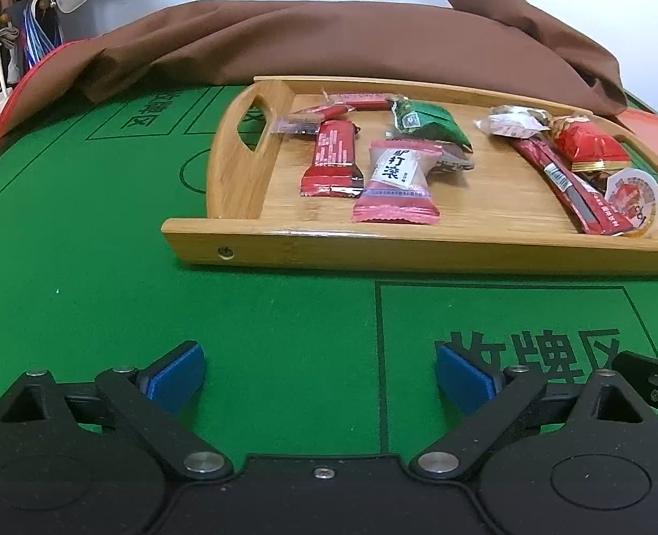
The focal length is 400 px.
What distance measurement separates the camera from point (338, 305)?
18.9cm

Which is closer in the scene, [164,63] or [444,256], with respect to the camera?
[444,256]

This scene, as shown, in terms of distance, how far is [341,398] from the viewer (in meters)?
0.152

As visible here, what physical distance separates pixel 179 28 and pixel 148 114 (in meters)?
0.111

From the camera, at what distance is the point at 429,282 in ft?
0.656

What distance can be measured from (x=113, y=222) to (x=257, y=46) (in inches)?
11.39

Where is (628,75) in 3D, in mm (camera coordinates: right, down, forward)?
(872, -542, 811)

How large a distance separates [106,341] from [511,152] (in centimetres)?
31.5

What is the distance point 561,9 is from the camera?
2.412ft

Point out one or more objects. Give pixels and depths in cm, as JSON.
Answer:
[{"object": "snack-filled wooden tray", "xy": [433, 246], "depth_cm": 18.6}, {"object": "pink snack packet", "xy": [398, 180], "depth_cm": 21.0}, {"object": "bench", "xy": [58, 287], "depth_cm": 18.9}]

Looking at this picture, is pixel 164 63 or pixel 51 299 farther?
pixel 164 63

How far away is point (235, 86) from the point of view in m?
0.427

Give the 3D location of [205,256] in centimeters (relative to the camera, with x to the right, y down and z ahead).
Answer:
(-6.2, -0.5, 19.5)

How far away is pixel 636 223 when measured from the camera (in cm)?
19.9

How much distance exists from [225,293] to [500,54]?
1.533 feet

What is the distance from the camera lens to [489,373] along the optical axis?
0.108 meters

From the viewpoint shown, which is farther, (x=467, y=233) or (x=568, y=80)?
(x=568, y=80)

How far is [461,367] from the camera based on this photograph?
0.411 ft
